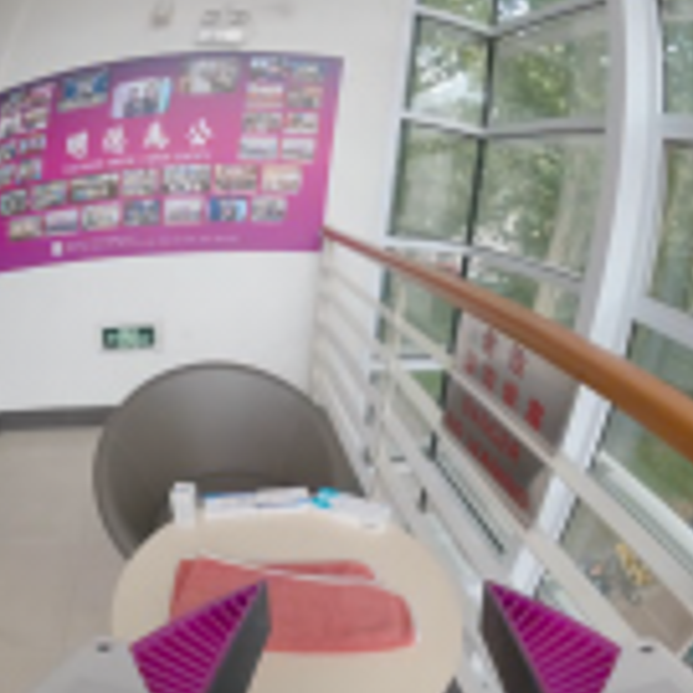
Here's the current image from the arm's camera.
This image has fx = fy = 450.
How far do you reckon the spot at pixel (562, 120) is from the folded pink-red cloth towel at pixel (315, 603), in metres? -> 2.30 m
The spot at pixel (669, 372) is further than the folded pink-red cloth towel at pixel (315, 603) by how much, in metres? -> 0.73 m
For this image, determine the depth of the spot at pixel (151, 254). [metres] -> 2.35 m
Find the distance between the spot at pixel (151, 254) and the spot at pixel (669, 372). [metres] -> 2.58 m
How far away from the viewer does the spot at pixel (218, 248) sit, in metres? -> 2.45 m
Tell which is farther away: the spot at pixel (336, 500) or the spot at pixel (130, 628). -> The spot at pixel (336, 500)
